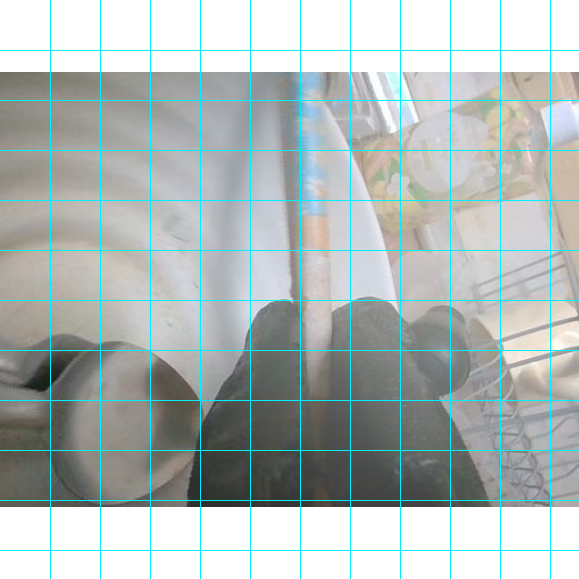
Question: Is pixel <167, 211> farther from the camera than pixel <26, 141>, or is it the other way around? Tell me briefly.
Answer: Farther: pixel <167, 211>

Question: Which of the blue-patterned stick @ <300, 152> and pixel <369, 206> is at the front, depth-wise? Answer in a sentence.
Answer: That's the blue-patterned stick @ <300, 152>.

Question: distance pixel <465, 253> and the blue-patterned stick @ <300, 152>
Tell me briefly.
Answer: Close to 419 millimetres.

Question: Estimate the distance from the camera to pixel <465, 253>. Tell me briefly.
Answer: Estimated at 460 millimetres.

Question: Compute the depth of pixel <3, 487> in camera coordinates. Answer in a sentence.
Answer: That's 110 millimetres.

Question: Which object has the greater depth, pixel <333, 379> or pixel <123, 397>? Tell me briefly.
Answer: Pixel <123, 397>, by depth.

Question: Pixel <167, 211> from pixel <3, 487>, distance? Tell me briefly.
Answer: Just about 92 millimetres.

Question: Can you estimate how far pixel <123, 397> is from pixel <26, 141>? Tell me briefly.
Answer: Just about 77 millimetres.

